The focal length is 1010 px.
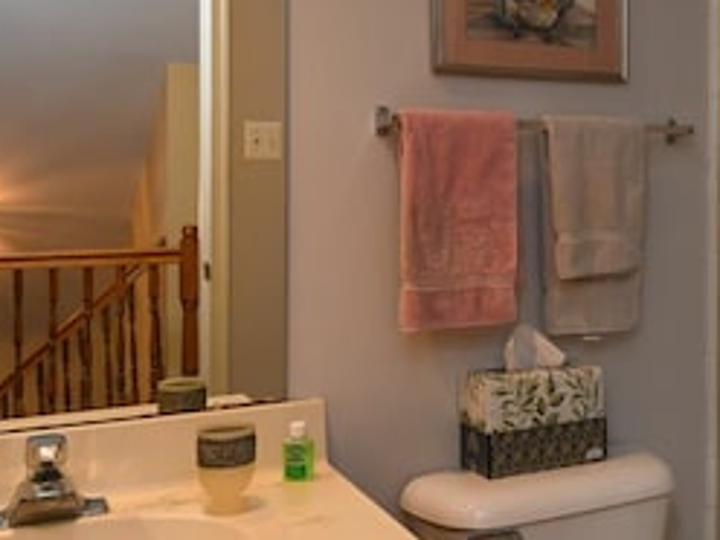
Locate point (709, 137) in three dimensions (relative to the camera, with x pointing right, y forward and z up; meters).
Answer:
(0.72, 2.03, 0.27)

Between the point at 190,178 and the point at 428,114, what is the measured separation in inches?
15.7

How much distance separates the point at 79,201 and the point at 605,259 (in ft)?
2.94

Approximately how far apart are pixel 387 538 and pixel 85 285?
24.6 inches

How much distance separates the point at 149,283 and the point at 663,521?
3.17 ft

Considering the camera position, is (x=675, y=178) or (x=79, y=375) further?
(x=675, y=178)

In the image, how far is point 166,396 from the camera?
161 centimetres

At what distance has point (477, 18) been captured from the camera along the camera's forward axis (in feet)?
5.95

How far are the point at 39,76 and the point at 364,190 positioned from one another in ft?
1.69

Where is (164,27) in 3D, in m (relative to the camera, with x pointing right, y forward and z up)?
(-0.29, 1.64, 0.36)

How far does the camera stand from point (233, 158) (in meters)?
1.67

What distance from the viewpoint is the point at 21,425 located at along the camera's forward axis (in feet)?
5.05

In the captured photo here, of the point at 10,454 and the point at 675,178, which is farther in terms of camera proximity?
the point at 675,178

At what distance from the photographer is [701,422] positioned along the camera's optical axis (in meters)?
2.03

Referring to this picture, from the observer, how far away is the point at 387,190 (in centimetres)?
177

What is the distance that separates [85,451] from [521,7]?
1055mm

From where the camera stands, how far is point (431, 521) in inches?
64.9

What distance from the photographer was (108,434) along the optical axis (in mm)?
1557

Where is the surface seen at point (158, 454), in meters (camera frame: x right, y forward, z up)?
(-0.30, 1.58, -0.28)

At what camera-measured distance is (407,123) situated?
1714 mm
